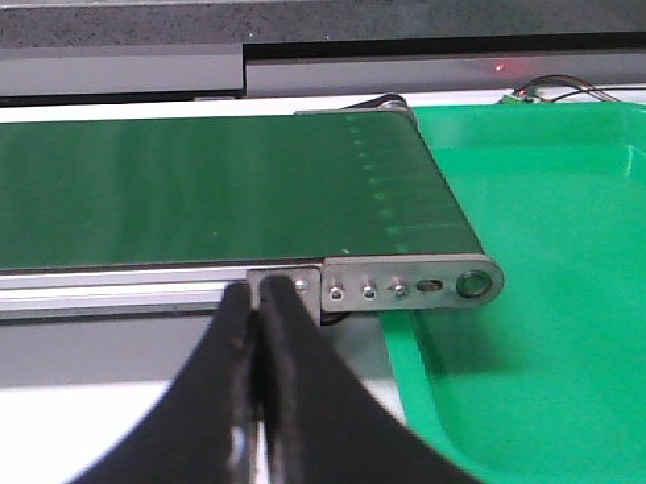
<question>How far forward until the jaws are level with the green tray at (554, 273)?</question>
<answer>23.2 centimetres</answer>
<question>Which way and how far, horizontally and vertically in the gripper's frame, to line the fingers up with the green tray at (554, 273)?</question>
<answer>right by 16.9 centimetres, then down by 12.7 centimetres</answer>
